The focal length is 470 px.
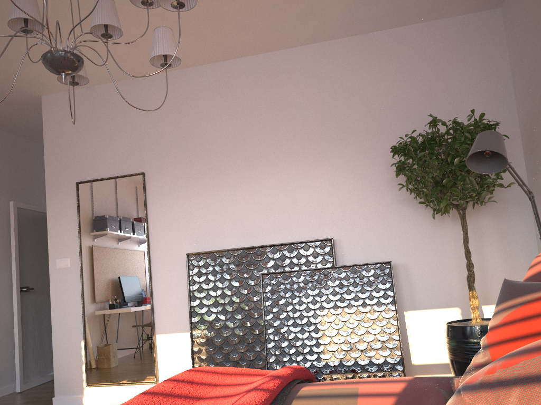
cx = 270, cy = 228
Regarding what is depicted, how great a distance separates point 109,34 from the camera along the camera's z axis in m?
2.39

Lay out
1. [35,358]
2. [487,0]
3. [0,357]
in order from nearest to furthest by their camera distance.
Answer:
1. [487,0]
2. [0,357]
3. [35,358]

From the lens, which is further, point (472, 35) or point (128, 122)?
point (128, 122)

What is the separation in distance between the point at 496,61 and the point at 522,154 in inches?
30.0

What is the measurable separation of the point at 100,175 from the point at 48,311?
226cm

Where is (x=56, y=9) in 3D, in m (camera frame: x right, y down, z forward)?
(-1.45, -1.49, 3.18)

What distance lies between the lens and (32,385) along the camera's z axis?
17.0 ft

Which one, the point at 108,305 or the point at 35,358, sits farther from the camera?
the point at 35,358

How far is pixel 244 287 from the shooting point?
383 centimetres

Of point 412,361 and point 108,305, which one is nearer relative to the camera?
point 412,361

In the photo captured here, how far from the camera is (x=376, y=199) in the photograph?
148 inches

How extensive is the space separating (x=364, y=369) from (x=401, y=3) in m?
2.73

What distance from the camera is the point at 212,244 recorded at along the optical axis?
13.2ft

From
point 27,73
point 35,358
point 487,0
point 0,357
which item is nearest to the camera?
point 487,0

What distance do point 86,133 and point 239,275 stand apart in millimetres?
2012

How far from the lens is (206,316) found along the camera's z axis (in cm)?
387

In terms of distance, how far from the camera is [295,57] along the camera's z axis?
158 inches

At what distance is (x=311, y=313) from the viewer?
359 centimetres

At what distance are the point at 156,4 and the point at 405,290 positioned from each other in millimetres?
2650

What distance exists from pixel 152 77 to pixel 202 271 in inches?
73.0

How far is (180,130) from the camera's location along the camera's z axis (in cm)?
417

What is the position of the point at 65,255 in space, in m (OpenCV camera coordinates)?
(-1.89, 0.25, 4.32)

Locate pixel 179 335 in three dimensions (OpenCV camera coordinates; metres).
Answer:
(-0.78, 0.93, 4.02)
